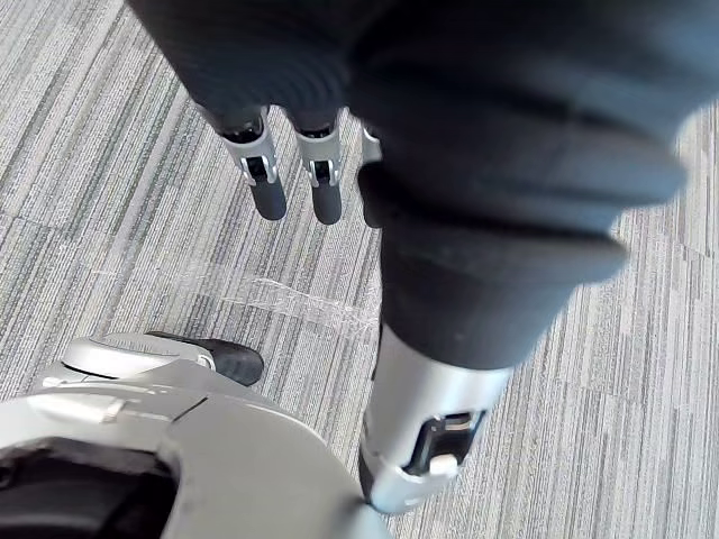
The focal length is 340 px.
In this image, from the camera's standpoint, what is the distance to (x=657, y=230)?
3.136ft

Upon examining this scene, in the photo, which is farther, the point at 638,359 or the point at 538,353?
the point at 638,359

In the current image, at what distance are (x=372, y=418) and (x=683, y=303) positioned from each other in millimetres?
1219

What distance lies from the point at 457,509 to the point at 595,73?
784mm

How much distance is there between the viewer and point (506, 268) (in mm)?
52

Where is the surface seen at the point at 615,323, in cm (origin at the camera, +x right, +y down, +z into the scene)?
(61.3, 11.4, 85.7)

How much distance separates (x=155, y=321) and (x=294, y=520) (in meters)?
0.516

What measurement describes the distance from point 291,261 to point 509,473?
616mm

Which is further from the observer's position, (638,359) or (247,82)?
(638,359)

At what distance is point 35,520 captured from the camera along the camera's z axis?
0.325ft

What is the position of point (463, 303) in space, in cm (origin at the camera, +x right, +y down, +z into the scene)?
(1.6, 0.4, 5.8)

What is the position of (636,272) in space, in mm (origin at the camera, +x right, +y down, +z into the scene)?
(704, -16, 906)

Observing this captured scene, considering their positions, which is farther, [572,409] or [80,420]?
[572,409]

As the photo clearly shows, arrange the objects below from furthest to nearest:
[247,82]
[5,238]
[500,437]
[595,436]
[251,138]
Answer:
[595,436] → [500,437] → [5,238] → [251,138] → [247,82]

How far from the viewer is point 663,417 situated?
881mm

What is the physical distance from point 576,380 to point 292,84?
3.034ft

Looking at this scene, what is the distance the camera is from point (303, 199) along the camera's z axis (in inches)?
25.15

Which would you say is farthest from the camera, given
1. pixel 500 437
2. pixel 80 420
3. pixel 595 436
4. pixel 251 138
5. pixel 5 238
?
pixel 595 436

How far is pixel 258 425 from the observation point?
0.476 ft

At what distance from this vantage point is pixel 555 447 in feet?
2.468

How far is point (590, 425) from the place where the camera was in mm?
794

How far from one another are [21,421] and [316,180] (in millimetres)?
156

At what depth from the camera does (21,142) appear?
52.2cm
